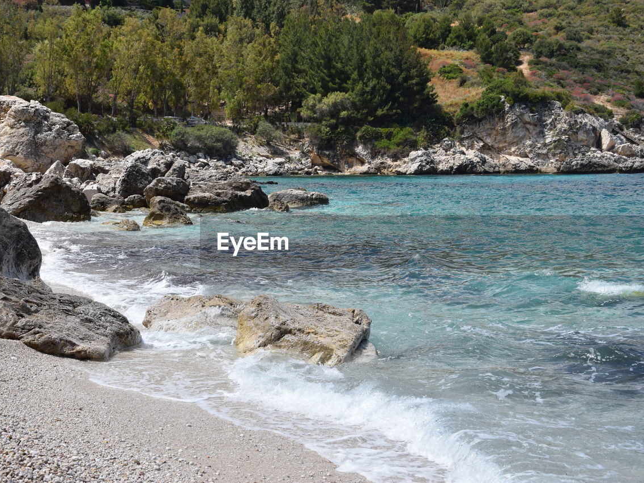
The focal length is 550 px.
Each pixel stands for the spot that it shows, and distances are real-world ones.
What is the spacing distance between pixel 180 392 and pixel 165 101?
60382 mm

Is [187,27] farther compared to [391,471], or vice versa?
[187,27]

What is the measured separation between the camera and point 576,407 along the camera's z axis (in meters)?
5.78

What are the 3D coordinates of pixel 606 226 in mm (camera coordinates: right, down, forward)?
(10615, -571, 20657)

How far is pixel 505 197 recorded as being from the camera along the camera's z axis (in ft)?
109

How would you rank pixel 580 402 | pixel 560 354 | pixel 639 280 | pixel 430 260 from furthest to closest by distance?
pixel 430 260
pixel 639 280
pixel 560 354
pixel 580 402

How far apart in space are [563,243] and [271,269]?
9.23m

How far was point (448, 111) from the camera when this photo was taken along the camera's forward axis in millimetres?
64886

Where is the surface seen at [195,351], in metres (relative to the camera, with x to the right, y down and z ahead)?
(-1.74, 1.52, 7.47)

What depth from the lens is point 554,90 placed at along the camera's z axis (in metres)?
68.2

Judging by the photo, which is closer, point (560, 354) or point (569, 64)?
point (560, 354)

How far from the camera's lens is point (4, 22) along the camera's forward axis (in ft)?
156

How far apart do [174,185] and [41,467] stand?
22.7m

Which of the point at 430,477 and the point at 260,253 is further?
the point at 260,253

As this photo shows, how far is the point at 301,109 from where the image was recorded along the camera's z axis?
64272 mm

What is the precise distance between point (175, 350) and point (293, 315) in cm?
172

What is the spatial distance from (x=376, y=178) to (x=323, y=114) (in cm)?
1352

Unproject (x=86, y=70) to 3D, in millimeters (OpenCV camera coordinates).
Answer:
(-22031, -16031, 50724)

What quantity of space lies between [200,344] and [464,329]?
13.3 feet

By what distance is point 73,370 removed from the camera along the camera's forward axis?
606 cm

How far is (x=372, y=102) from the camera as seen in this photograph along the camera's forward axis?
6263cm

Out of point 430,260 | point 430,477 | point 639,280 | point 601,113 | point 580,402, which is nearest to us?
point 430,477

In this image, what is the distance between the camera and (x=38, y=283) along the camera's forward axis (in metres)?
8.62
